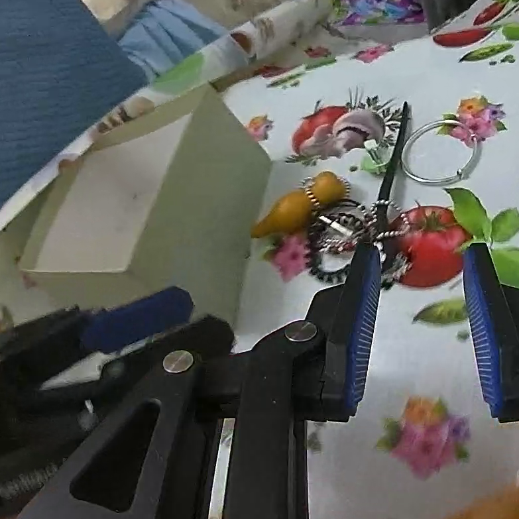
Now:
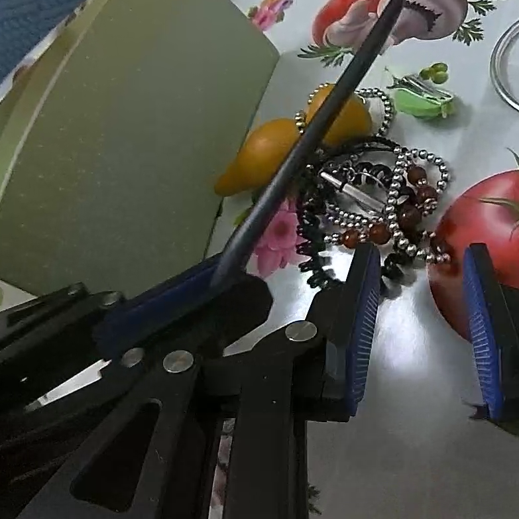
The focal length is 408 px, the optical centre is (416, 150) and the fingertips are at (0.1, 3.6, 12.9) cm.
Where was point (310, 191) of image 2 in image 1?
[312, 229]
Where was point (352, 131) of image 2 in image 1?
[334, 195]
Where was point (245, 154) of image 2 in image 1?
[275, 211]
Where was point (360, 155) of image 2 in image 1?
[338, 208]
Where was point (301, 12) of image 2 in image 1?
[280, 133]
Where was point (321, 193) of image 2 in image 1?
[318, 230]
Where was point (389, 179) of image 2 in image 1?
[355, 220]
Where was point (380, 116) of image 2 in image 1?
[346, 187]
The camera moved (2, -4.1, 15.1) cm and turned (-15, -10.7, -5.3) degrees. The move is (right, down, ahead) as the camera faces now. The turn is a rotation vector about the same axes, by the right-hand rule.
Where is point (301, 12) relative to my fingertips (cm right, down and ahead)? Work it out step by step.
Same point in image 1: (280, 133)
Lens distortion: large, but it mostly cancels out here
With the camera's turn undone = (280, 133) rotated by (15, 10.7, 5.3) degrees = (363, 16)
Disparity in x = 363 − 301 = 62 px
Pixels from centre = 363 − 416 = -53 px
Depth = (focal length × move right − pixels from centre × move ahead) ÷ disparity = (408 × 2 − (-53) × 15.1) ÷ 62 = (816 − (-800.3)) ÷ 62 = 1616.3 ÷ 62 = 26.1 cm
Right of the camera ≈ -7.9 cm
Down from the camera ≈ -9.5 cm
From the fingertips = (right, down, depth) − fingertips = (-7.9, -9.5, 26.1) − (0.1, 3.6, 12.9) = (-8.0, -13.1, 13.2) cm
Would the fingertips close on that exact spot? no
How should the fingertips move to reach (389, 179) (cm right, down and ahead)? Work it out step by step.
Same point in image 1: (355, 220)
Lens distortion: small
With the camera's turn undone = (355, 220) rotated by (15, 10.7, 5.3) degrees = (431, 110)
Disparity in y = 110 − 179 = -69 px
Pixels from centre = 110 − 150 = -40 px
Depth = (focal length × move down − pixels from centre × move ahead) ÷ disparity = (408 × (-4.1) − (-40) × 15.1) ÷ (-69) = (-1672.8 − (-604)) ÷ (-69) = -1068.8 ÷ (-69) = 15.5 cm
Right of the camera = (x − centre x) × depth ÷ focal length = (389 − 416) × 15.5 ÷ 408 = -1.0 cm
Down from the camera = (y − centre y) × depth ÷ focal length = (179 − 150) × 15.5 ÷ 408 = 1.1 cm
From the fingertips = (right, down, depth) − fingertips = (-1.0, 1.1, 15.5) − (0.1, 3.6, 12.9) = (-1.1, -2.5, 2.6) cm
Would the fingertips close on that exact spot? no
